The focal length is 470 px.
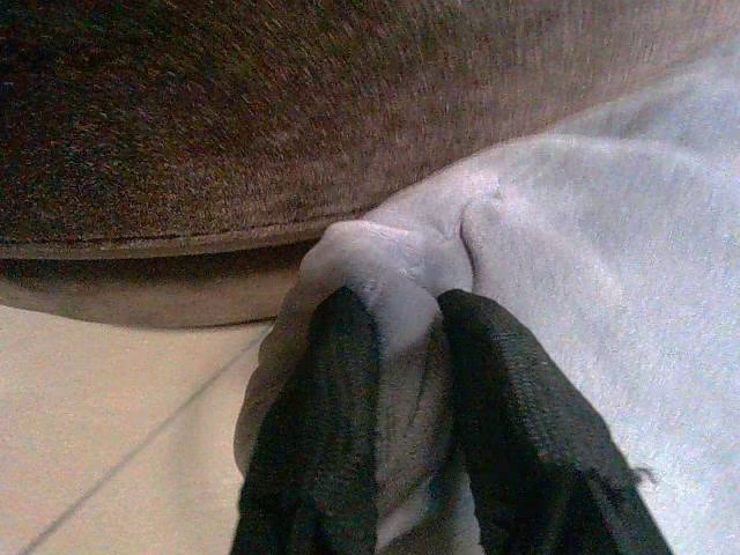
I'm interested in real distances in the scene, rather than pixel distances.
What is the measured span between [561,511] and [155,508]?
338mm

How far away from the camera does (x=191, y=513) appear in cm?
31.9

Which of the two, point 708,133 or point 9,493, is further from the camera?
point 9,493

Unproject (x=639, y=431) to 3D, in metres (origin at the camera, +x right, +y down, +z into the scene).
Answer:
(0.053, 0.031, 0.090)

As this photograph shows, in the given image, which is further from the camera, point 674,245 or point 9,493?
point 9,493

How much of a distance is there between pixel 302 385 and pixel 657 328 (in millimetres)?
77

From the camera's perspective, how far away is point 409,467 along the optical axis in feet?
0.270

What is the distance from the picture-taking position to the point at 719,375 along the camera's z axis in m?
0.095

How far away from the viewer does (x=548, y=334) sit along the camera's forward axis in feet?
0.326

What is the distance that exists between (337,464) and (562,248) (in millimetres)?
74

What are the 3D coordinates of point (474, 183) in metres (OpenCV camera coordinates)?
(0.026, -0.023, 0.116)

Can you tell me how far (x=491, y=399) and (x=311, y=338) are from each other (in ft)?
0.104

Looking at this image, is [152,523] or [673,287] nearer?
[673,287]

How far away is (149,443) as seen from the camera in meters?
0.329

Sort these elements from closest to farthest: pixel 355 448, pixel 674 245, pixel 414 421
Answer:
pixel 355 448 < pixel 414 421 < pixel 674 245

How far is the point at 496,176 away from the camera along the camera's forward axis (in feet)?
0.385

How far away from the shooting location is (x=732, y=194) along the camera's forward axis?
0.110 m

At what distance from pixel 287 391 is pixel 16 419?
347 millimetres

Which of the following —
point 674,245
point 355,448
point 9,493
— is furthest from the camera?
point 9,493

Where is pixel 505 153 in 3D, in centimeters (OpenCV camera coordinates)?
(3.6, -3.3, 12.3)

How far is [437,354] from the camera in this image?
91mm

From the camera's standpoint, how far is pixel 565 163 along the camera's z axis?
0.398 ft
